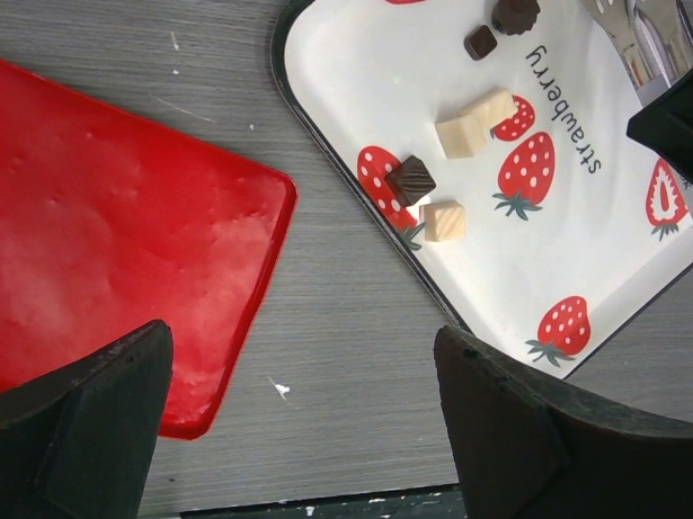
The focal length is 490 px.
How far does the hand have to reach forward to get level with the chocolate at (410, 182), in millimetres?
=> 177 millimetres
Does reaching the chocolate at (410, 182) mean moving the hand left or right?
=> Right
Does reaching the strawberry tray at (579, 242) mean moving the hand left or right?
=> Right
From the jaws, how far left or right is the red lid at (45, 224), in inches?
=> Left 6.4 inches
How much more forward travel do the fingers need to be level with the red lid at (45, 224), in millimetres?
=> 135 millimetres
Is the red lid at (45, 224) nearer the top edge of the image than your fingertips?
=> Yes
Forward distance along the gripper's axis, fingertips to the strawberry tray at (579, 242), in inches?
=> 7.3 inches
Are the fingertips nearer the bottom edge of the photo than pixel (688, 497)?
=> No
